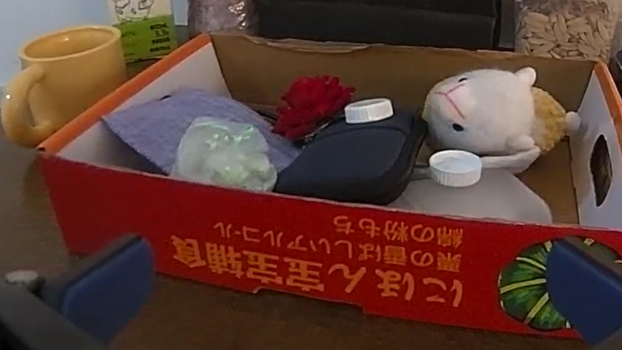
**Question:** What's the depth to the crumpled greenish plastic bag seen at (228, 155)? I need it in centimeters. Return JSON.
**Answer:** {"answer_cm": 30.8}

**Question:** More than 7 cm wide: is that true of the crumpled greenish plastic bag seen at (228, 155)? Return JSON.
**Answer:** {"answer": false}

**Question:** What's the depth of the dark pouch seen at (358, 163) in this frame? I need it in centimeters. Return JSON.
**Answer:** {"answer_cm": 31.3}

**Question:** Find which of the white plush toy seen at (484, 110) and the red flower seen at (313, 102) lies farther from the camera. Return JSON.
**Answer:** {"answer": "red flower"}

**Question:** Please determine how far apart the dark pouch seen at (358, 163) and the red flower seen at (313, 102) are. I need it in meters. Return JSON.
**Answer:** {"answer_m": 0.100}

